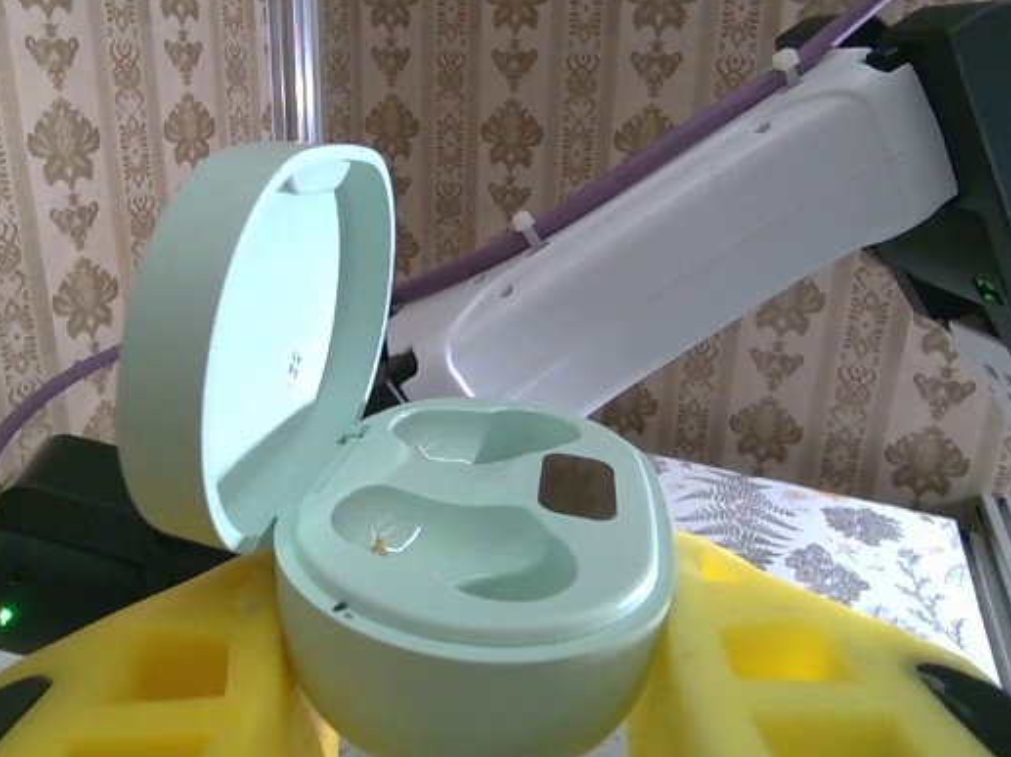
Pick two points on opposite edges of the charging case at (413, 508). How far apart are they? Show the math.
Actual size ≈ 6.0 cm
Endpoints: (161, 222), (610, 731)
Apparent size = √((610 − 161)² + (731 − 222)²) = 679 px
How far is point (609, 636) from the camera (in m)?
0.062
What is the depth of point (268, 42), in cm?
83.2
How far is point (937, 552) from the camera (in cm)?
59.8
